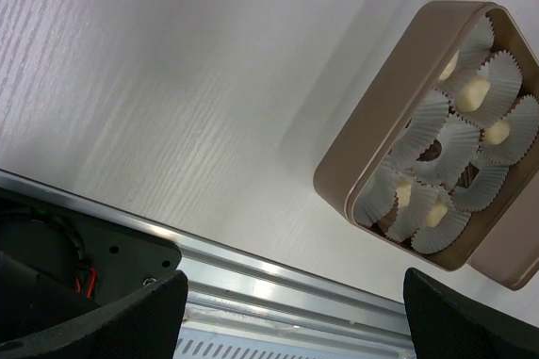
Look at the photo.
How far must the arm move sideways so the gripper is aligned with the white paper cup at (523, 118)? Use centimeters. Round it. Approximately 23 centimeters to the right.
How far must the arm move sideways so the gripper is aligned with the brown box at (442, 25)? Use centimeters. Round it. Approximately 11 centimeters to the right.
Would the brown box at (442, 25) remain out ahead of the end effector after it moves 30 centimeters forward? No.
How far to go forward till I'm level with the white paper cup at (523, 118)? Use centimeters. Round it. Close to 24 centimeters.
